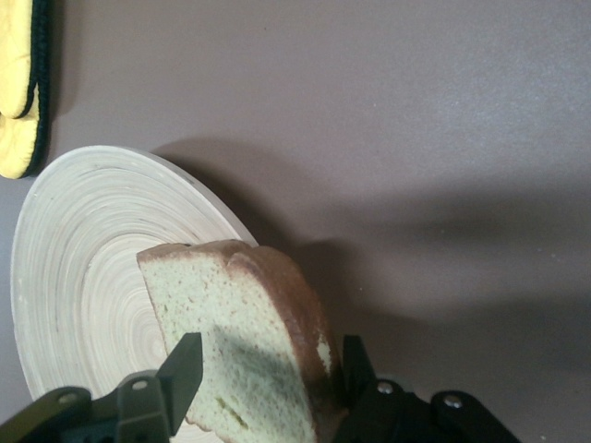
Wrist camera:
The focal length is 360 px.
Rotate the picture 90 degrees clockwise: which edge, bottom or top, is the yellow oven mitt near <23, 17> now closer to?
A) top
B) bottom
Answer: A
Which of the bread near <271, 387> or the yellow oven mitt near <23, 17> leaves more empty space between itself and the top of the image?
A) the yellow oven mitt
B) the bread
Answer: B
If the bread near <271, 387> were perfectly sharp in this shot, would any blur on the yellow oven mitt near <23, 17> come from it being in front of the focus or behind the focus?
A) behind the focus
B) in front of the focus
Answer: A
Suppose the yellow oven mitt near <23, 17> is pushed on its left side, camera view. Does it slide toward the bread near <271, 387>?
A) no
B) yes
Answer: B
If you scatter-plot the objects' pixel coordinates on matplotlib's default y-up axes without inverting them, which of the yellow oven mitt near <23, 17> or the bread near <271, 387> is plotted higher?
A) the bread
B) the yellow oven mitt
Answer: A
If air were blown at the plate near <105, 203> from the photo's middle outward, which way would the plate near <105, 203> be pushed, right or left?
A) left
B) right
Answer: A
